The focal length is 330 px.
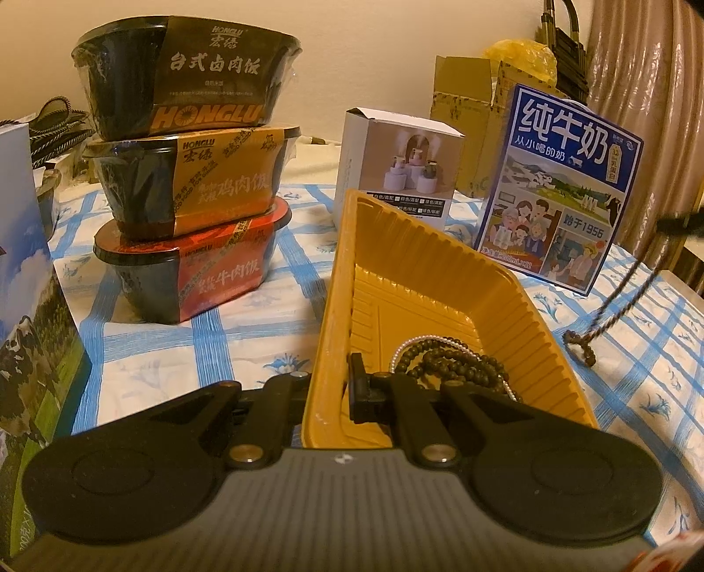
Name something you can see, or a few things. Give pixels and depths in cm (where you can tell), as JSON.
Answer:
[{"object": "thin pearl strand", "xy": [420, 338]}, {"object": "yellow tray", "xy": [423, 282], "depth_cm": 34.0}, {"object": "small white box", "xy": [396, 163], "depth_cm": 37.7}, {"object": "blue milk carton", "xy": [559, 189], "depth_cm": 39.8}]

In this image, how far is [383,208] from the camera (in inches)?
12.04

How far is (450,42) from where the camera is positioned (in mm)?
1049

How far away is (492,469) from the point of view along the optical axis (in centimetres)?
5.1

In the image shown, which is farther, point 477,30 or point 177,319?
point 477,30

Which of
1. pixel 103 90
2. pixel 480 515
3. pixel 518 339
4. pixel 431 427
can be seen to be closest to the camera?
pixel 480 515

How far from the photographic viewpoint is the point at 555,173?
1.280 ft

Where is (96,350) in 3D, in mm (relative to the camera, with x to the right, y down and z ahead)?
(-218, 63, 224)

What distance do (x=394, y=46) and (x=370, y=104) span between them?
0.868 ft

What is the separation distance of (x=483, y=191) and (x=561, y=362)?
71.5cm

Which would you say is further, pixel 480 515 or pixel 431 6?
pixel 431 6

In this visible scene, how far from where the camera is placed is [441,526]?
4.0 centimetres

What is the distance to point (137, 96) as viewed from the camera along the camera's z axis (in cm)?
16.8

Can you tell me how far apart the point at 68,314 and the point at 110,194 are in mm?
101

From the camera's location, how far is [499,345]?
289 millimetres

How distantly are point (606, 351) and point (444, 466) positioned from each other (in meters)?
0.42

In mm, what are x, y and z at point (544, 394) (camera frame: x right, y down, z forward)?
(159, 91, 212)

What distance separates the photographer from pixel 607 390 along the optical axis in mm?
259
